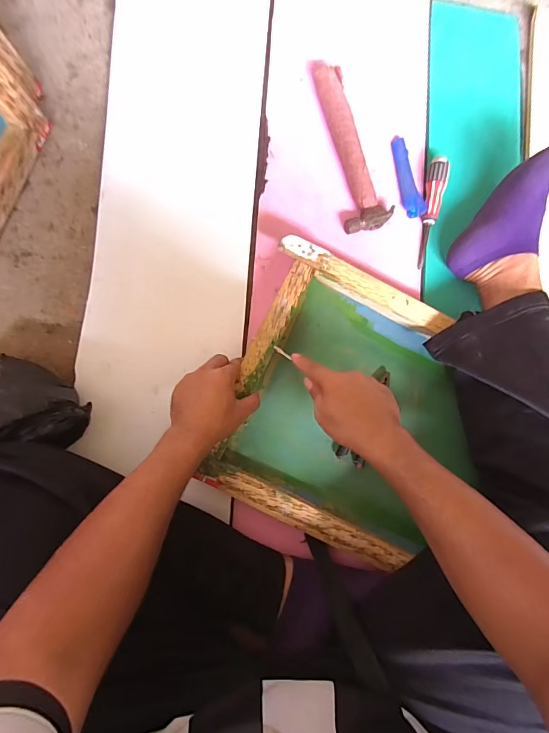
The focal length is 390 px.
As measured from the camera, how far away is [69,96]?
593mm

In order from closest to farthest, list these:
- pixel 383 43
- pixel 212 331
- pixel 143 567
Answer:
1. pixel 143 567
2. pixel 212 331
3. pixel 383 43

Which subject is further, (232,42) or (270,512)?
(232,42)

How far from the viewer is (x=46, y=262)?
22.74 inches

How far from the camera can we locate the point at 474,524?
358mm

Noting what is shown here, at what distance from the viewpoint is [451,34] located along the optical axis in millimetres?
662

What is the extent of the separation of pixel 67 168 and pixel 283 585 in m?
0.672

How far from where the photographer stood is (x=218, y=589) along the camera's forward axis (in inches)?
19.21

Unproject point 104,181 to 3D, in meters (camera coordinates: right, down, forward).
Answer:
(-0.253, -0.276, 0.581)

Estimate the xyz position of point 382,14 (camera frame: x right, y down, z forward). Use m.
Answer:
(0.181, -0.590, 0.653)

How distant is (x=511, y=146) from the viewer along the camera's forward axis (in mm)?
639

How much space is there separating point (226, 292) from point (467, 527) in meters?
0.431

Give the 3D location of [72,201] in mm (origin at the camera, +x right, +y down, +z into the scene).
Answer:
(-305, -248, 588)

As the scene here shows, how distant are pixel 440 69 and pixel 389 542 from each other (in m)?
0.769

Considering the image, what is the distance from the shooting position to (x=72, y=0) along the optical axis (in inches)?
23.79

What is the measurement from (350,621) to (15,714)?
336 millimetres

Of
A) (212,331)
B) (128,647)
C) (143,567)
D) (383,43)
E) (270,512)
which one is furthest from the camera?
(383,43)

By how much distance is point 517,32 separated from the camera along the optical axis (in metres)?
0.667

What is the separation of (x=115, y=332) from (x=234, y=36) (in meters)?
0.507

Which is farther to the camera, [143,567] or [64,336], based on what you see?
[64,336]

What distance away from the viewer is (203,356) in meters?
0.583

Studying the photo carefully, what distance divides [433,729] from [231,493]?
1.053 feet
